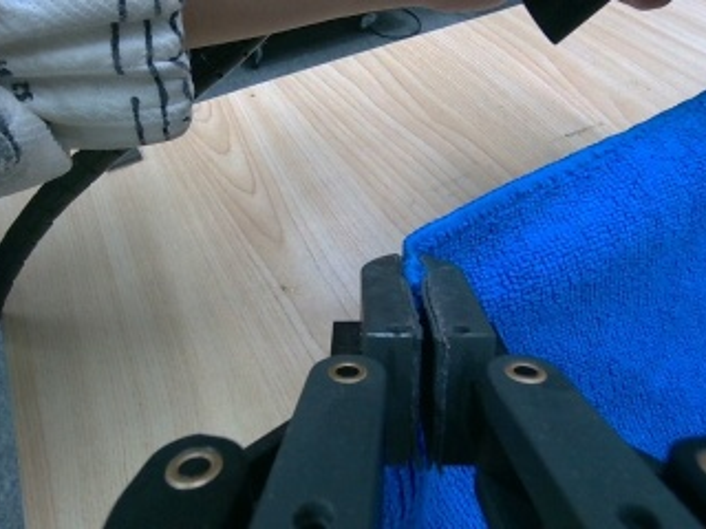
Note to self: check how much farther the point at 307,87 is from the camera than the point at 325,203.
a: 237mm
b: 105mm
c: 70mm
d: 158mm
c
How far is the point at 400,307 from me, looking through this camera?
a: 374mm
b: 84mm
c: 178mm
b
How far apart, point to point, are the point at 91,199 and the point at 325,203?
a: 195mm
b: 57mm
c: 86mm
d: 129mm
d
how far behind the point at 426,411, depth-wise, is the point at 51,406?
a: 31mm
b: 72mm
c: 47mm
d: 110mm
d
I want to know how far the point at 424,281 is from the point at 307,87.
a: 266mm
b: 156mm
a
